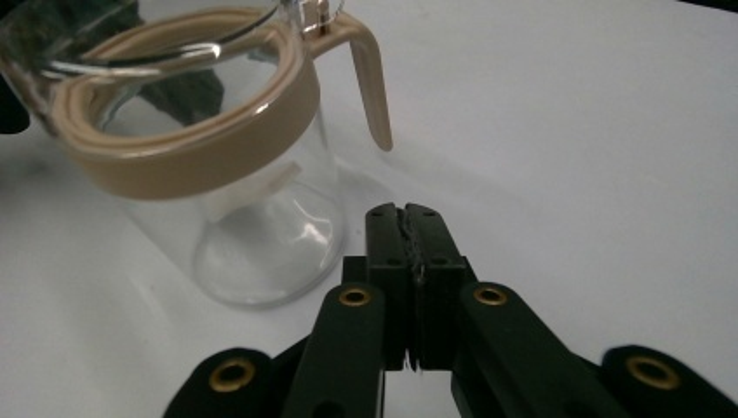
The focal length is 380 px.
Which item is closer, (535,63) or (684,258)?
(684,258)

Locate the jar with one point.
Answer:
(216, 164)

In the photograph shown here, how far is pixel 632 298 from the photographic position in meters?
0.151

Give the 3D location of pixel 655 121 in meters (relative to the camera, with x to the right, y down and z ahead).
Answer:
(0.163, -0.050, 0.213)

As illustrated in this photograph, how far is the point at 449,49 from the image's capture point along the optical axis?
0.906 feet

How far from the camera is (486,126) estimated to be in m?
0.221

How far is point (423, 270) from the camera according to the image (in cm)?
7.7

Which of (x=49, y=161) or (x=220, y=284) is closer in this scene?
(x=220, y=284)

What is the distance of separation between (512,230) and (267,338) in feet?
0.387

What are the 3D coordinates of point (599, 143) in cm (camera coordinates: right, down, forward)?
(12.6, -3.5, 20.5)

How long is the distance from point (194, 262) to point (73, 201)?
9.7cm

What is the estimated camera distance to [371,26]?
0.307m

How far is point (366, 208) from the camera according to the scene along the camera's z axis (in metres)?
0.191

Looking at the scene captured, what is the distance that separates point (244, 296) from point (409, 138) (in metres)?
0.124

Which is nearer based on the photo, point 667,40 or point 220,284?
point 220,284

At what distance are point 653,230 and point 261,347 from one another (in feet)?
0.584

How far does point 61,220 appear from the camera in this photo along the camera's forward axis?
0.666 ft

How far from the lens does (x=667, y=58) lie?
249 mm
